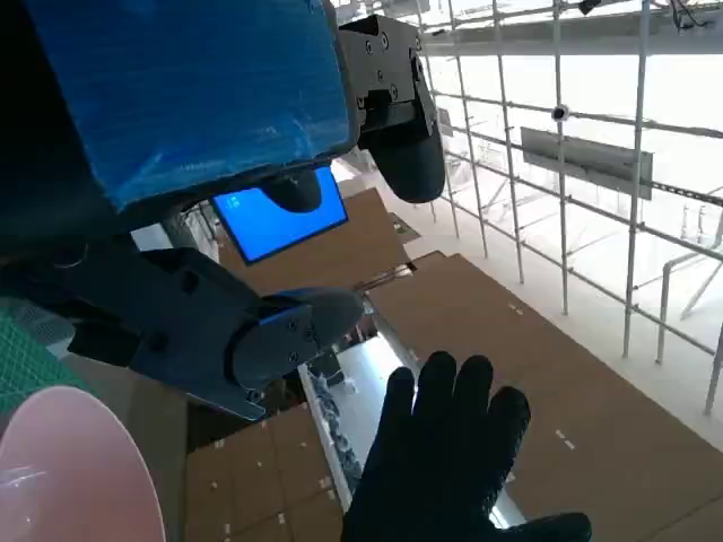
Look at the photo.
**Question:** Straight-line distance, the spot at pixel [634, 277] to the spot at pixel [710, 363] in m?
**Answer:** Approx. 0.71m.

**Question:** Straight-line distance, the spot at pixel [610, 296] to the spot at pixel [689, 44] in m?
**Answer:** Approx. 1.77m.

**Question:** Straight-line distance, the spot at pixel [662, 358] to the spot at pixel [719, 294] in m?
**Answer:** Approx. 0.55m.

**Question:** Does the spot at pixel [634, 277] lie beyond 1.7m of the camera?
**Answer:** Yes.

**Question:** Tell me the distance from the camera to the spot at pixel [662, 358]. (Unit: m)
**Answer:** Approx. 2.98m.

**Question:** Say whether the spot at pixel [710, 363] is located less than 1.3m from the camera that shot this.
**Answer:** No.

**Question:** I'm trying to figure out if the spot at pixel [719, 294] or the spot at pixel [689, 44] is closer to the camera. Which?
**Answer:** The spot at pixel [689, 44].

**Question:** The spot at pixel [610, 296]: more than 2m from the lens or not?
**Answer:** Yes.

